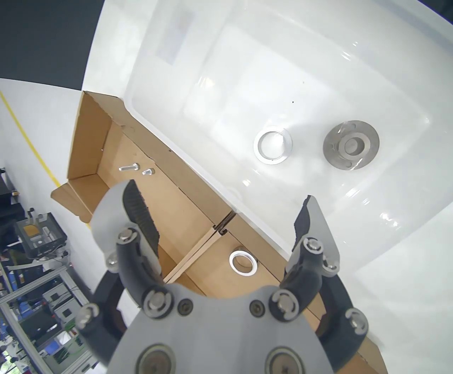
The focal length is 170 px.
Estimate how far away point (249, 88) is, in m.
0.225
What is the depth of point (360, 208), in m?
0.203
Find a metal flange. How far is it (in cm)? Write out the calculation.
Position in the image: (351, 145)
Edge pixels: (345, 121), (357, 169)
Apparent size = sqrt((357 - 345)^2 + (169 - 121)^2) = 49 px
Actual size: about 5.5 cm
Distance from the camera = focal length * actual size / apparent size = 170 * 5.5 / 49 = 19.1 cm
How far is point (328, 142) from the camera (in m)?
0.197
